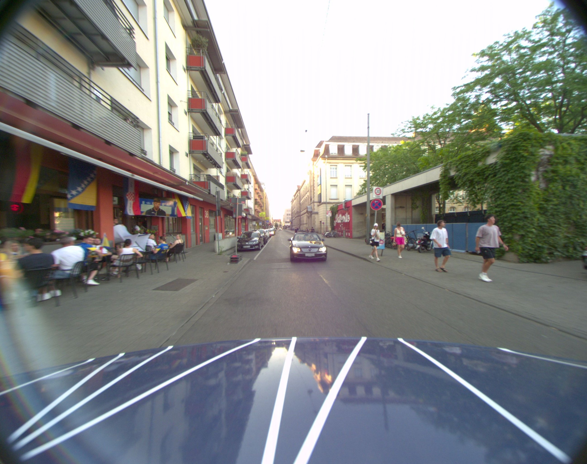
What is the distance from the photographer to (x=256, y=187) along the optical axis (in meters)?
55.4

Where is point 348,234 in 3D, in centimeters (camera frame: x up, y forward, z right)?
(-1, 2818, 733)

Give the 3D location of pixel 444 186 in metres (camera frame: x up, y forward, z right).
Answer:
(2.64, 11.41, 8.28)

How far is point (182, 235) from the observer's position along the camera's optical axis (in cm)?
1367

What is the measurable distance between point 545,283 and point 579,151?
21.3ft

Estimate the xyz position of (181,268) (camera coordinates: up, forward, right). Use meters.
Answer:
(-1.41, 8.63, -4.74)

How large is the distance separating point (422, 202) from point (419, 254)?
8.60 meters

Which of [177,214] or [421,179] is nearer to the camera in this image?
[177,214]

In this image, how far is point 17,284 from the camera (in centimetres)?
357

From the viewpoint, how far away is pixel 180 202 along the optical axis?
1294 centimetres

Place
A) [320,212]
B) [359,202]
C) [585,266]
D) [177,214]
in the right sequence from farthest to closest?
[320,212], [359,202], [177,214], [585,266]

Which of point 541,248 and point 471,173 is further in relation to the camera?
point 471,173

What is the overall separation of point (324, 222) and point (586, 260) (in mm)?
40965

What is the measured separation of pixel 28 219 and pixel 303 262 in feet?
44.3

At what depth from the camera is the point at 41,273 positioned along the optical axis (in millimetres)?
3744

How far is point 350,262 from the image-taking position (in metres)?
10.0

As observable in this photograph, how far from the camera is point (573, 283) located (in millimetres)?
5844

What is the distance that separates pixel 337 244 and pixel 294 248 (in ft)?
35.1

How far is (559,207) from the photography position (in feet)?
26.1

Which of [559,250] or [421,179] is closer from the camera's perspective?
[559,250]

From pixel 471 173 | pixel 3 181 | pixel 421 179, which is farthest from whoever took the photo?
pixel 421 179

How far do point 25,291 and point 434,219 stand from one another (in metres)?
21.7

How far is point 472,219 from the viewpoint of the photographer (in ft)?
46.3
